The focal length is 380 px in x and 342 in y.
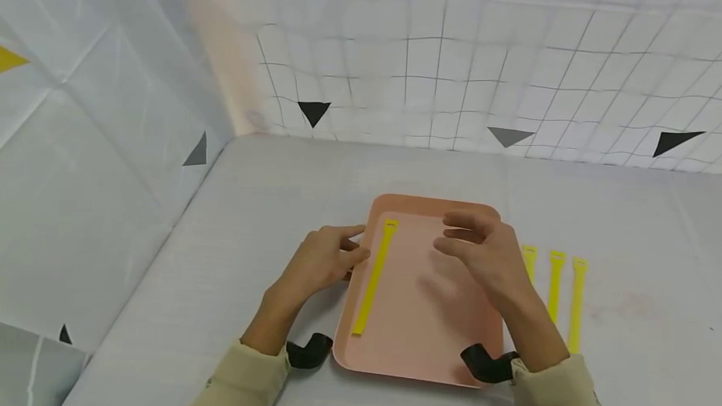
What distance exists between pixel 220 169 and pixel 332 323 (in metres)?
0.361

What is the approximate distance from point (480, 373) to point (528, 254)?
224 millimetres

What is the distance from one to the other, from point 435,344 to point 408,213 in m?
0.214

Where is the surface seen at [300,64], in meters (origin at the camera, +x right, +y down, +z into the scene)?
(-0.085, -0.219, 0.560)

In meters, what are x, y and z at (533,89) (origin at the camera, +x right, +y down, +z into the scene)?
(0.249, -0.182, 0.528)

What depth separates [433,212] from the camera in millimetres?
568

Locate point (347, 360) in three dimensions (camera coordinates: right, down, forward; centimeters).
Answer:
(-1.5, 20.0, 43.8)

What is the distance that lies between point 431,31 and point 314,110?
235 mm

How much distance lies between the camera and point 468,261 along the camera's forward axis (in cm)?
37.4

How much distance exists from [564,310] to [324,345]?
0.304 m

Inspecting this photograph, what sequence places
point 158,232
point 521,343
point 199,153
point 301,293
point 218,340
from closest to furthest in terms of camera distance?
point 521,343
point 301,293
point 218,340
point 158,232
point 199,153

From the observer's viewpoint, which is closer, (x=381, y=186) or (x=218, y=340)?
(x=218, y=340)

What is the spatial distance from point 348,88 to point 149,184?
299 millimetres

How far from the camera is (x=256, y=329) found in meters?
0.383

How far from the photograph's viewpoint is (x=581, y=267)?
1.634 feet

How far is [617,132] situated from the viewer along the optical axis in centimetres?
56.7

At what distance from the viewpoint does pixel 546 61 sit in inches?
19.09

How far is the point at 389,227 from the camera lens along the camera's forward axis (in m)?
0.558

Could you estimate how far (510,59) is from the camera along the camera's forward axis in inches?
19.49

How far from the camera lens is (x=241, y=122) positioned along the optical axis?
2.259 ft

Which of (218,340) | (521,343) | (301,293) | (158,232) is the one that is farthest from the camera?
(158,232)

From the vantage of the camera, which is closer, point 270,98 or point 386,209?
point 386,209

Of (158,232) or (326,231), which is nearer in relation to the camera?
(326,231)
